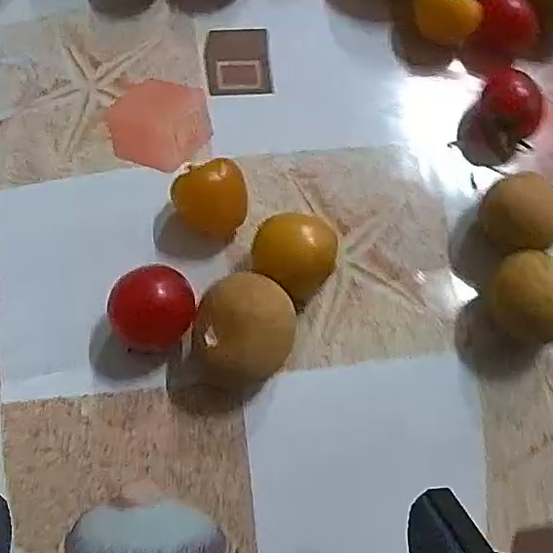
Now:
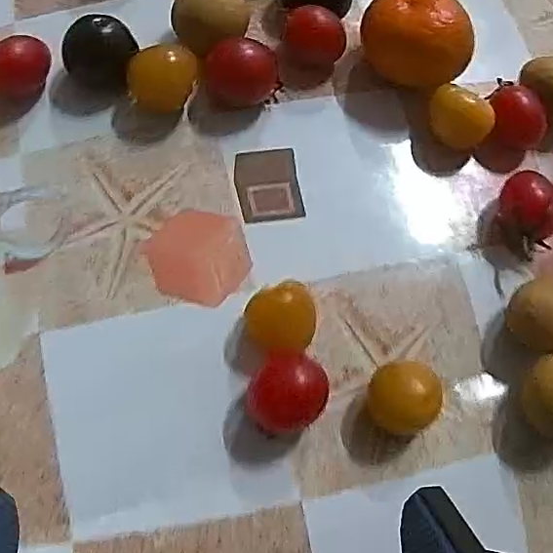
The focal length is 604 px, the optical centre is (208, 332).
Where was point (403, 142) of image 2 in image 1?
[384, 34]
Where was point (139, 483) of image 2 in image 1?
[74, 345]
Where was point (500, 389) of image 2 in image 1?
[467, 286]
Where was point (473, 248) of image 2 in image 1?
[450, 143]
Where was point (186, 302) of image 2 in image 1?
[141, 166]
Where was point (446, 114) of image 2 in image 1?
[429, 8]
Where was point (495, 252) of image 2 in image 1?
[473, 148]
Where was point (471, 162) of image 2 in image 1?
[455, 60]
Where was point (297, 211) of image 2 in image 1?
[265, 87]
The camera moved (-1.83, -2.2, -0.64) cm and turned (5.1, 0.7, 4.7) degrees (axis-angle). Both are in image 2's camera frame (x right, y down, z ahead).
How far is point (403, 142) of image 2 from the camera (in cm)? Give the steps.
Match in image 1: (384, 34)
Lens distortion: too large to triangulate
Depth ≈ 19.0 cm
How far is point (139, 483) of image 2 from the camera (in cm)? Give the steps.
Match in image 1: (74, 345)
Lens distortion: small
Without the rotation = (74, 345) rotated by (-5.1, -0.7, -4.7) degrees = (69, 410)
Parallax in y = 410 − 483 = -73 px
Pixels from centre = 410 − 332 = 78 px
Depth = (focal length × move down − pixels from centre × move ahead) ÷ parallax = (604 × (-2.2) − 78 × (-0.64)) ÷ (-73) = (-1328.8 − (-49.92)) ÷ (-73) = -1278.88 ÷ (-73) = 17.5 cm
